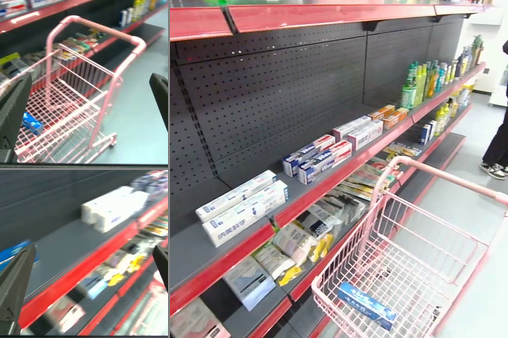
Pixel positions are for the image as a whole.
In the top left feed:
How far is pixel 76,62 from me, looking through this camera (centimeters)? Approximately 109.5 cm.
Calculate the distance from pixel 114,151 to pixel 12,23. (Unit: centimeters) Approximately 106.6 cm.
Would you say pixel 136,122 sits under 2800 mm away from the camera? Yep.
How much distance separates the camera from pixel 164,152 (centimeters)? Approximately 116.4 cm.
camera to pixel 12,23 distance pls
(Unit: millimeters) Approximately 648 mm.
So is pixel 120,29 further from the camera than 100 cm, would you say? Yep.
